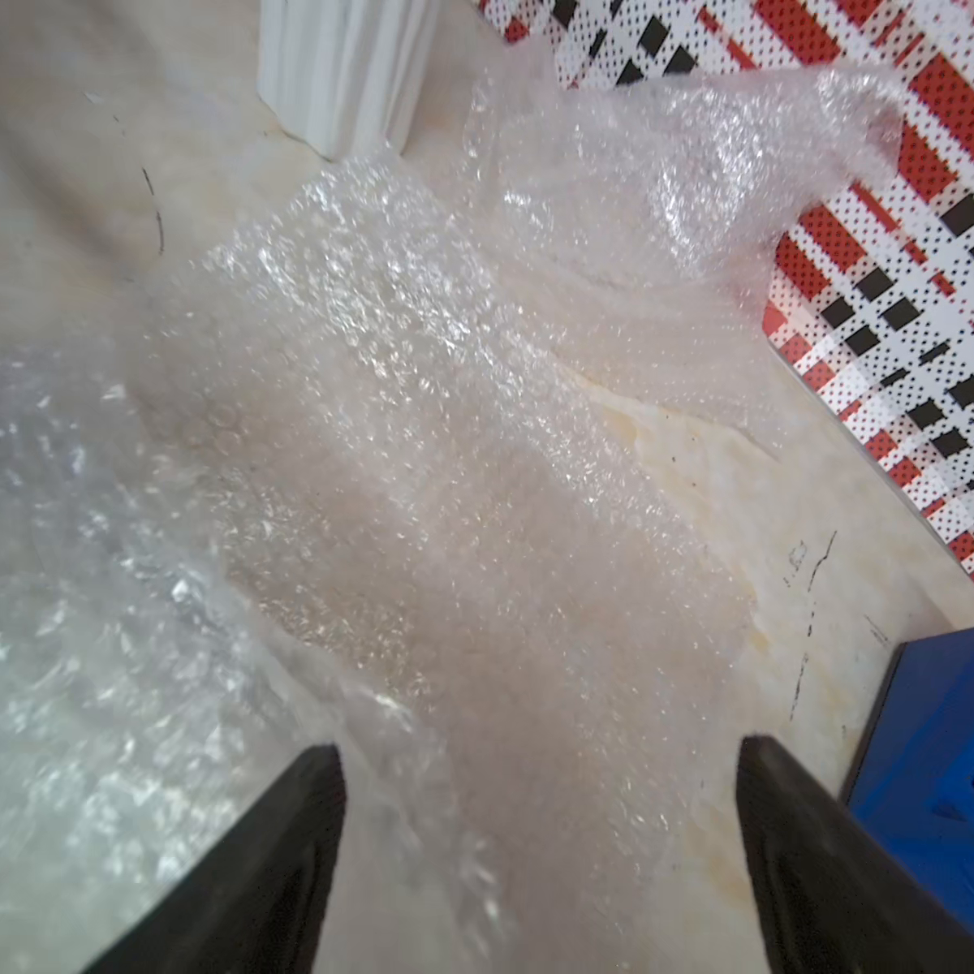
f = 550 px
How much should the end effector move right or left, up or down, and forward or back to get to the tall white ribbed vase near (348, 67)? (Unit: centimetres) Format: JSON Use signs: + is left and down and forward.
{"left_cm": 9.4, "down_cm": -13.7, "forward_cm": 25.8}
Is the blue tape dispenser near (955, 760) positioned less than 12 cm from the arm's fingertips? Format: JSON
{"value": false}
